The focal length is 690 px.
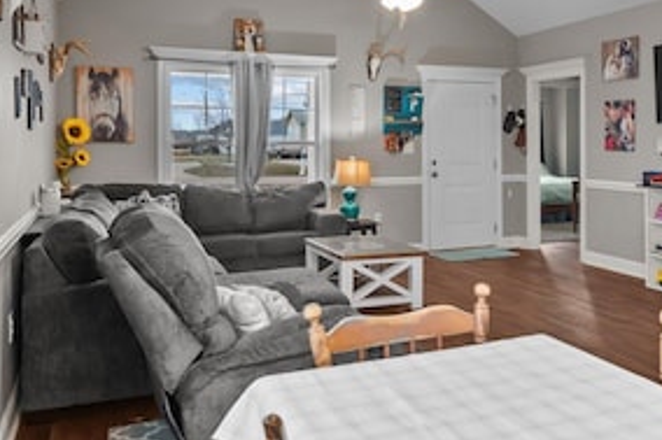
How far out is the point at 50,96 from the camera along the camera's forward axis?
5.70 m

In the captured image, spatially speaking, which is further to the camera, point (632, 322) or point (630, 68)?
point (630, 68)

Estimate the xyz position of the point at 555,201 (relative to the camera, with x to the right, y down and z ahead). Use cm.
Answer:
(323, -27, 949)

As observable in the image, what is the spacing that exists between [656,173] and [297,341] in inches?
170

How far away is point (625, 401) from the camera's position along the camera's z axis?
52.9 inches

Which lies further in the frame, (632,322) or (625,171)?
(625,171)

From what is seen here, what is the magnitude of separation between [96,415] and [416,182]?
4791 millimetres

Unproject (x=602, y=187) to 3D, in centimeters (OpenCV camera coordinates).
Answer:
(274, -33, 661)

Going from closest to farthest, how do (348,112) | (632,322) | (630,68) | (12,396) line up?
(12,396) < (632,322) < (630,68) < (348,112)

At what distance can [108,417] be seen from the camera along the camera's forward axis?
11.6 ft

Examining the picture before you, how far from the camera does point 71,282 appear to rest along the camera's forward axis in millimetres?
3411

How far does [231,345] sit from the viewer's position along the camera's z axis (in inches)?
105

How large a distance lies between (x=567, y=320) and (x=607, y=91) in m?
2.73

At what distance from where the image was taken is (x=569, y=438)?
1.21 m

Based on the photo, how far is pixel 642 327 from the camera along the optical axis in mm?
4608

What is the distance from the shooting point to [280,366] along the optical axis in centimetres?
269

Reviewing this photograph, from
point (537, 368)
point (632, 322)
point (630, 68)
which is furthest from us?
point (630, 68)

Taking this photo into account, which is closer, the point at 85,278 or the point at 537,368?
the point at 537,368

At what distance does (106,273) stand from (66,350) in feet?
2.80

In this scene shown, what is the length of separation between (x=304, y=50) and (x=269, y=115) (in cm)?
80

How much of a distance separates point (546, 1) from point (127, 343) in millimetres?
5407

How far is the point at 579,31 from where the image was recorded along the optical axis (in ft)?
22.3

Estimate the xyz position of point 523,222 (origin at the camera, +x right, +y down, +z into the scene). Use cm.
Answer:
(234, 2, 812)
